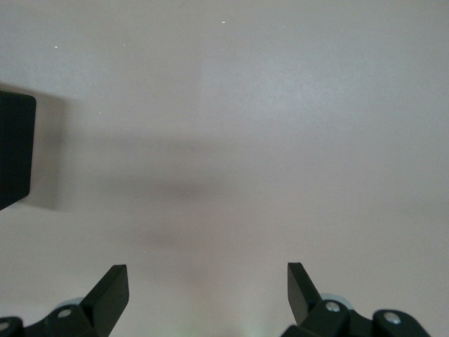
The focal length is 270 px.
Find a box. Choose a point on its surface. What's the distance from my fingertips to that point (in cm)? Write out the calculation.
Where the fingertips would meet: pixel (208, 268), depth ≈ 16.4 cm
Box: pixel (13, 151), depth ≈ 52.1 cm
Forward = object depth − fingertip depth = 52.1 − 16.4 = 35.7 cm
Right of the fingertips ≈ -40.1 cm
Down from the fingertips ≈ -9.5 cm
Total distance = √(forward² + right² + down²) = √(35.7² + (-40.1)² + (-9.5)²) = 54.5 cm
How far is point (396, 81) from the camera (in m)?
0.521
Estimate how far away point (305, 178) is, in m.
0.568
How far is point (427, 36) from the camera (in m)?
0.502
